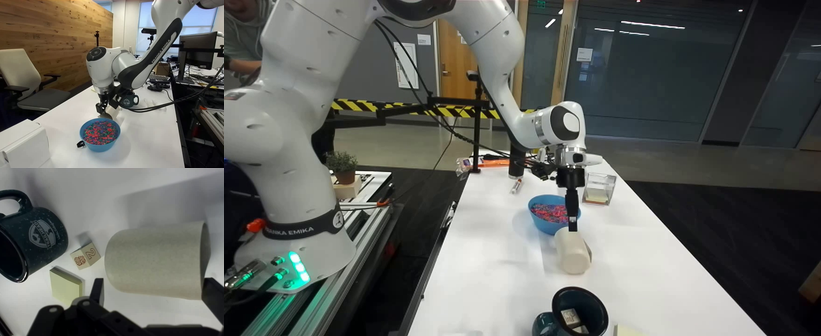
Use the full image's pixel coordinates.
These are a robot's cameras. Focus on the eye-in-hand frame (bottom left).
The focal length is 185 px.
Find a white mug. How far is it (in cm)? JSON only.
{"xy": [156, 261], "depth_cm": 16.8}
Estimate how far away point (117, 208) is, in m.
0.247
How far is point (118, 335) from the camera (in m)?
0.082
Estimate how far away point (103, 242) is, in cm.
28.7
